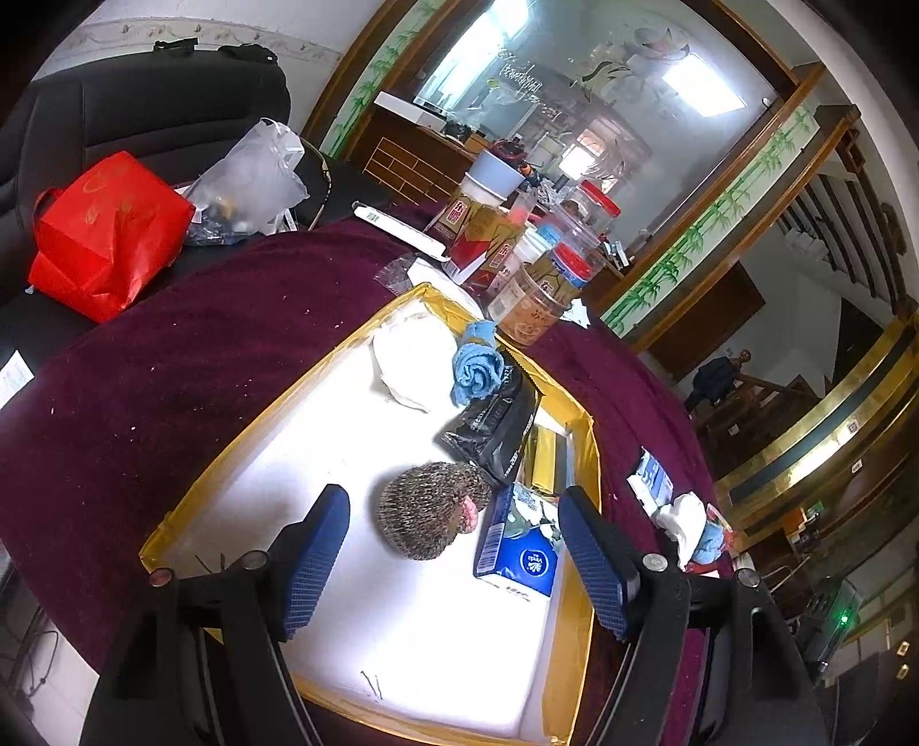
Give me the depth of the white cloth @ <681, 519>. Roughly is fine. Answer in a sentence.

From the viewpoint of this photo, the white cloth @ <681, 519> is 36 cm away.

width of the blue cloth @ <477, 364>? Roughly is fine. Tell me briefly.

Edge to edge, the blue cloth @ <477, 364> spans 4 cm.

What depth would a depth sensor at the camera report for the blue cloth @ <477, 364>? Roughly is fine. Answer in a sentence.

In camera coordinates, the blue cloth @ <477, 364> has a depth of 30 cm.

Judging from the image, how far is the plastic bag @ <240, 195> from the white cloth @ <681, 519>? Roughly is fine. Answer in a sentence.

In the real scene, the plastic bag @ <240, 195> and the white cloth @ <681, 519> are separated by 107 cm, point to point.

How far is it from the blue tissue pack @ <518, 552> over to the blue cloth @ <477, 364>? Roughly is fine. Answer in a sentence.

The estimated distance from the blue cloth @ <477, 364> to the blue tissue pack @ <518, 552> is 16 cm.

